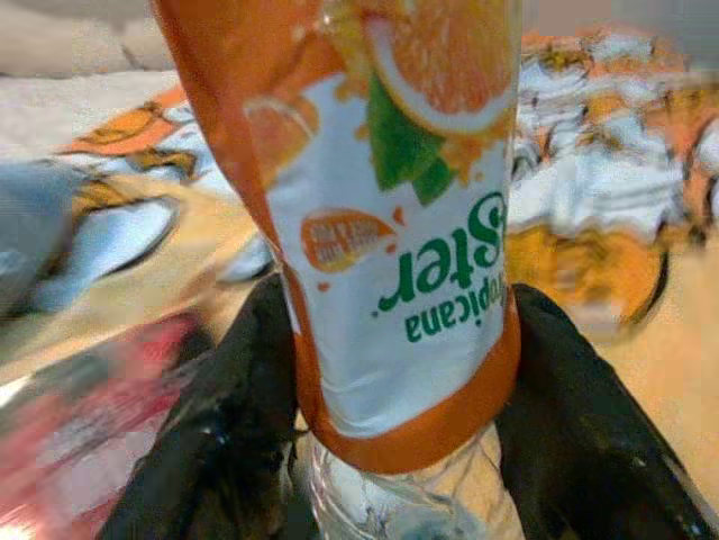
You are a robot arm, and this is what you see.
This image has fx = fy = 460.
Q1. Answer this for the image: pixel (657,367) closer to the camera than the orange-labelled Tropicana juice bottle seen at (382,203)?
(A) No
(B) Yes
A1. (A)

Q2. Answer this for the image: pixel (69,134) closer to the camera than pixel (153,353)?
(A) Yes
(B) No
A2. (B)

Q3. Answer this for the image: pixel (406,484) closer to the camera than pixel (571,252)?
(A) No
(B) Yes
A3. (B)

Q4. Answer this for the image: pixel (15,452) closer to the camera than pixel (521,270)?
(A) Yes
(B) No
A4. (A)

